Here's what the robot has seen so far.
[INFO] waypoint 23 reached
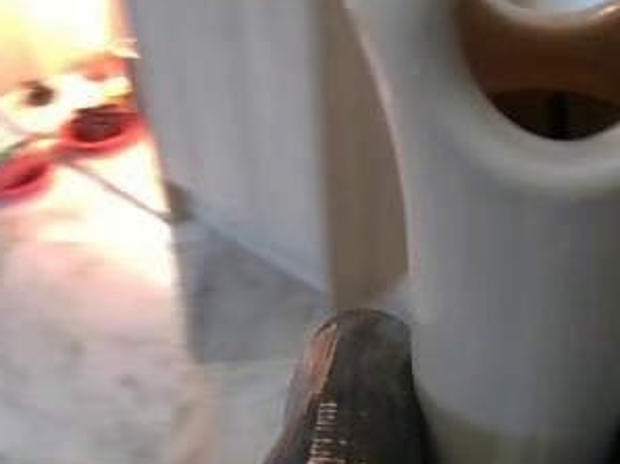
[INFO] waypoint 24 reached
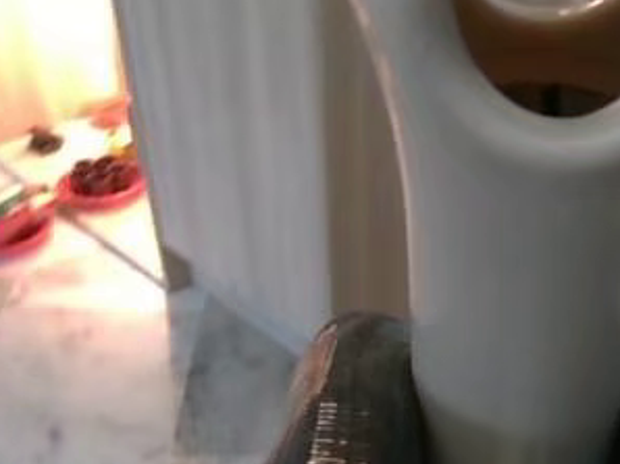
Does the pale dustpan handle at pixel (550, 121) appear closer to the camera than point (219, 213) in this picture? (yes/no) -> yes
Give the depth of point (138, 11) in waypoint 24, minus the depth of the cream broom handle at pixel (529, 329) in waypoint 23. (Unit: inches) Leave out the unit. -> 39.9
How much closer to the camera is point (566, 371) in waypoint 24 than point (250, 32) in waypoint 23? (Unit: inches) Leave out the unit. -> 39.1
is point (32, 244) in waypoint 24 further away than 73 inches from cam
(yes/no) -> no
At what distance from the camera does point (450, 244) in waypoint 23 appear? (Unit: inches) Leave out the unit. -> 2.5
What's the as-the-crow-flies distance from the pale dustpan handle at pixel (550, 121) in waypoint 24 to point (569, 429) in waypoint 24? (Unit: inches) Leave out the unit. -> 1.2
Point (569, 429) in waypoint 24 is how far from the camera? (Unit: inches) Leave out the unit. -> 2.9
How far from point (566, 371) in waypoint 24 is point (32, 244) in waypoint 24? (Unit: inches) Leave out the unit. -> 58.9
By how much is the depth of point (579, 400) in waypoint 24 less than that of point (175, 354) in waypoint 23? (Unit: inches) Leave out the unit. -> 44.2
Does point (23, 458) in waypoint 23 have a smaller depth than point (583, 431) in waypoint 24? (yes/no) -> no
